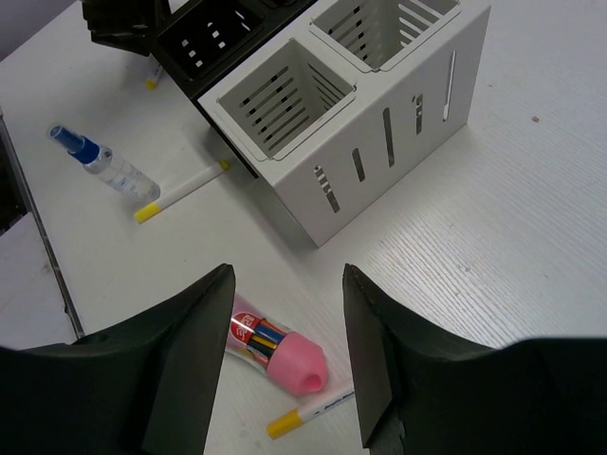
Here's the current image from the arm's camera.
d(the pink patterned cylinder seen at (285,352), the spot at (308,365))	2.0 cm
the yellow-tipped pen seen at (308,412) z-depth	29.7 cm
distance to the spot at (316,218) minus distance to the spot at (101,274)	-11.0 cm
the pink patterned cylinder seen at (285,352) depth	28.6 cm
